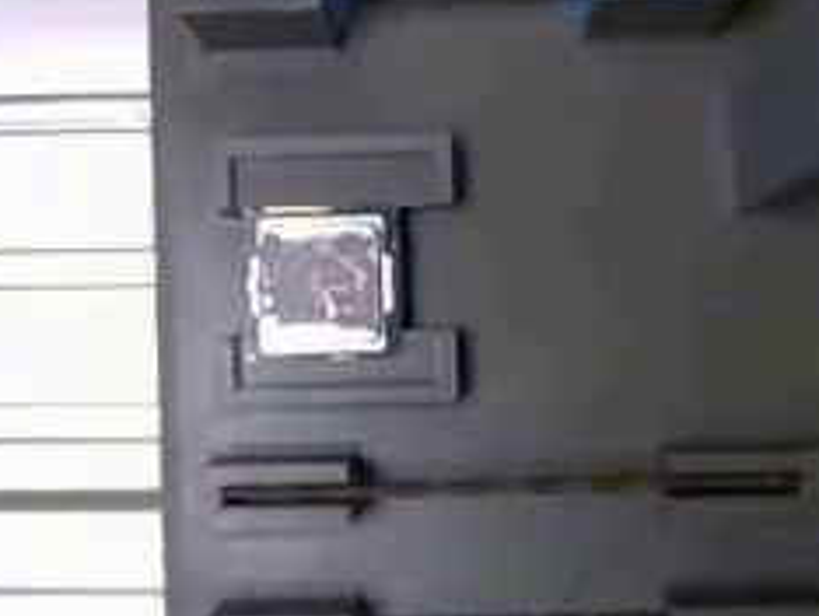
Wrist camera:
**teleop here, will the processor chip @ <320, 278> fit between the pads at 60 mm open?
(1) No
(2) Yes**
(2) Yes

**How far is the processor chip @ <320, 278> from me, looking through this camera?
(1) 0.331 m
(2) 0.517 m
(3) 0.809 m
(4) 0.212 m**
(1) 0.331 m

